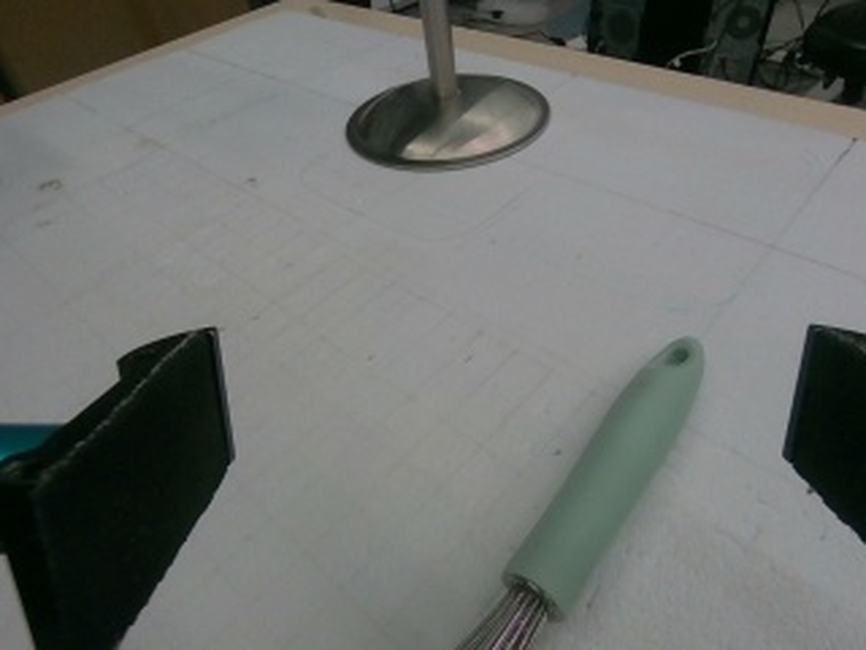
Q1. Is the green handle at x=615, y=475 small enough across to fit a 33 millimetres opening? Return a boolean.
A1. true

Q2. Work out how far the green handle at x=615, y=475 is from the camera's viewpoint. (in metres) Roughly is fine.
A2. Looks like 0.19 metres.

